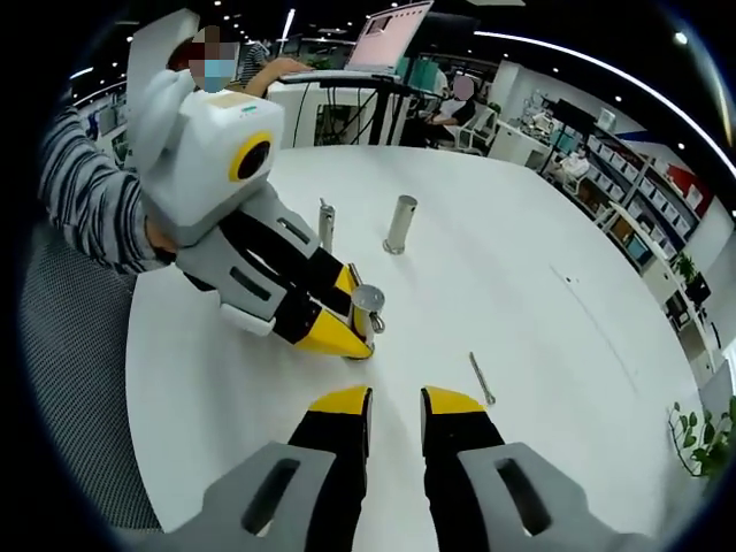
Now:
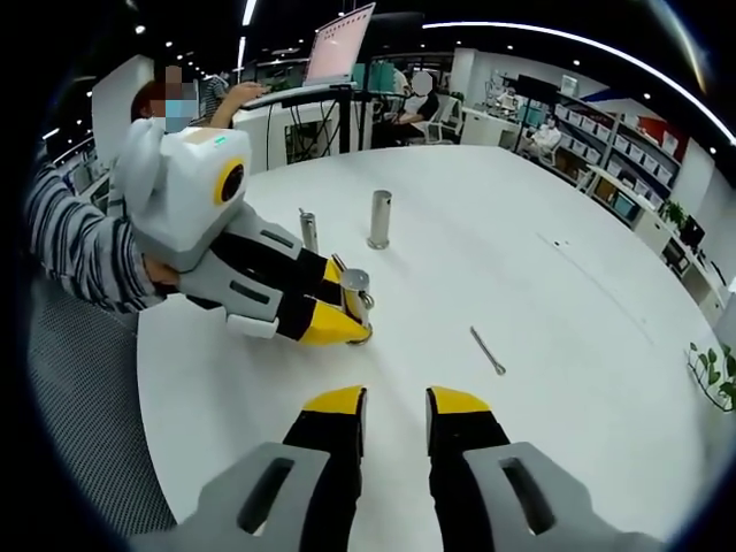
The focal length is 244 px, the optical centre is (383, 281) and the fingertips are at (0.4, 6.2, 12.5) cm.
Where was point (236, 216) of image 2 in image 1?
[254, 196]
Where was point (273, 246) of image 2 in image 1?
[287, 238]
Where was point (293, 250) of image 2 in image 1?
[309, 246]
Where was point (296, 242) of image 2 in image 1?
[313, 238]
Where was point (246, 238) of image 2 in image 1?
[261, 223]
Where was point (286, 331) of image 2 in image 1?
[283, 332]
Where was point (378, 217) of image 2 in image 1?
[398, 223]
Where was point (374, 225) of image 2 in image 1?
[393, 230]
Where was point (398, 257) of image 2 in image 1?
[412, 265]
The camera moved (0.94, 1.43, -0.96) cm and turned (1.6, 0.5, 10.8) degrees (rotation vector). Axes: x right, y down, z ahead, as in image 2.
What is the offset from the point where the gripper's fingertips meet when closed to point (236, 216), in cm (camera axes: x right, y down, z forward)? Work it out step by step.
In image 1: (254, 196)
Lens distortion: too large to triangulate
Depth by eye ≈ 14.5 cm
Right of the camera ≈ -10.4 cm
Down from the camera ≈ -4.6 cm
Offset = (right, down, depth) - fingertips = (-10.4, -4.6, 14.5) - (0.4, 6.2, 12.5) = (-10.8, -10.8, 2.0) cm
Between the fingers? no
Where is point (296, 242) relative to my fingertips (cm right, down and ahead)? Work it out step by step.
In image 1: (313, 238)
Lens distortion: too large to triangulate
Depth by eye ≈ 17.3 cm
Right of the camera ≈ -6.5 cm
Down from the camera ≈ -3.0 cm
Offset = (right, down, depth) - fingertips = (-6.5, -3.0, 17.3) - (0.4, 6.2, 12.5) = (-6.9, -9.2, 4.8) cm
Between the fingers? no
